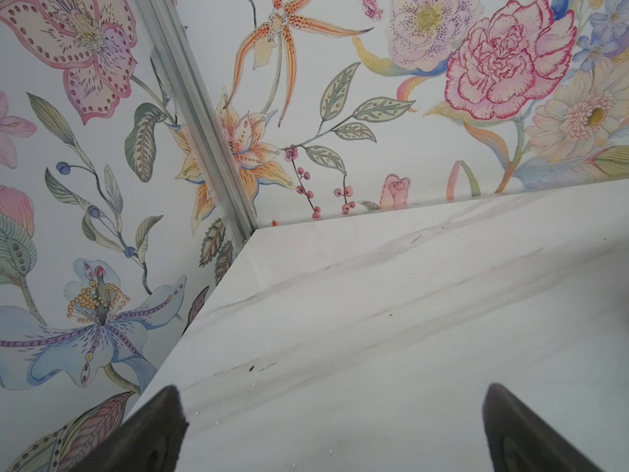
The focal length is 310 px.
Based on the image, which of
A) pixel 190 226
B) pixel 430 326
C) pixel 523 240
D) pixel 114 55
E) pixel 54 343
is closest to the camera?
pixel 430 326

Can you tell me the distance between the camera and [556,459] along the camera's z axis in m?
0.06

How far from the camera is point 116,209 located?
1.216ft

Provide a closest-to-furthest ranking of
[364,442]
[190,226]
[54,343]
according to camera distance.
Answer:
1. [364,442]
2. [54,343]
3. [190,226]

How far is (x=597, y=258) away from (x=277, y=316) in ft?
1.07

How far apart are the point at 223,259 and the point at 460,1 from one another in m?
0.49

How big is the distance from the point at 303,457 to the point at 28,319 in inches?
10.28

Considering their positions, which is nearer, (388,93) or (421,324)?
(421,324)

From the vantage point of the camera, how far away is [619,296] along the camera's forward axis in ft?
0.80

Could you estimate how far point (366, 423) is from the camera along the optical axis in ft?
0.73

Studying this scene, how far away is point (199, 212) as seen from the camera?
49.7 centimetres

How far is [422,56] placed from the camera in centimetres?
40.5

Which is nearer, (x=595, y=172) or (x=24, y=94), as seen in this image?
(x=24, y=94)

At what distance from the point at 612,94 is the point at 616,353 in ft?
1.14

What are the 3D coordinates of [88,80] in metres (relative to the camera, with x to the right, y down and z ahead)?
(-0.246, -0.160, 0.349)

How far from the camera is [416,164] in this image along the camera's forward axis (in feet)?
1.54

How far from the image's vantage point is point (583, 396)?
0.19 meters

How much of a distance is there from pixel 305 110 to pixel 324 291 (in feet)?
0.88

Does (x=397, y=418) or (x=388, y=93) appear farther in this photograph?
(x=388, y=93)

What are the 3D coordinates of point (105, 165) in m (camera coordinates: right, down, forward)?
(-0.235, -0.075, 0.362)

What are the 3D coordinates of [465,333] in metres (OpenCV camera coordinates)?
(0.130, 0.078, 0.257)

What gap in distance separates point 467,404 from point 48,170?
40.9cm

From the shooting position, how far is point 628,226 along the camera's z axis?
0.988 feet
